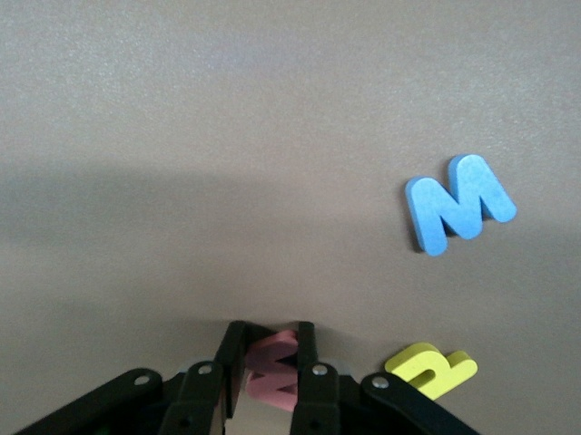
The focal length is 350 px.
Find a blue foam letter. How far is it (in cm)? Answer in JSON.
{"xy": [478, 195], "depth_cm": 13.8}
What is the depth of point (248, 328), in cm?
15.7
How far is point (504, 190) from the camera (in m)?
0.138
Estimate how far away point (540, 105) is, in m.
0.137
